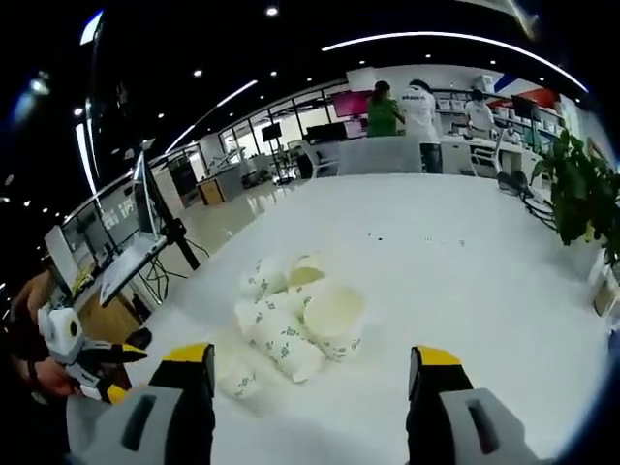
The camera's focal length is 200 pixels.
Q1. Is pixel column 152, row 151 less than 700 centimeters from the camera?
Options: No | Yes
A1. Yes

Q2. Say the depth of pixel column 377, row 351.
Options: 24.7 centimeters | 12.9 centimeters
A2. 24.7 centimeters

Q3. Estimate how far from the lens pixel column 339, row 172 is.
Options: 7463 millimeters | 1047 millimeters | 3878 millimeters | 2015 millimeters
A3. 1047 millimeters

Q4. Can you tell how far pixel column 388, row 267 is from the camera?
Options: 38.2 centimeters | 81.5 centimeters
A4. 38.2 centimeters

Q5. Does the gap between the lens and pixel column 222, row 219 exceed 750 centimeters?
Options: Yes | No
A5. No

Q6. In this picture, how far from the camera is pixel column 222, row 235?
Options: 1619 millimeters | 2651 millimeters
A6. 2651 millimeters

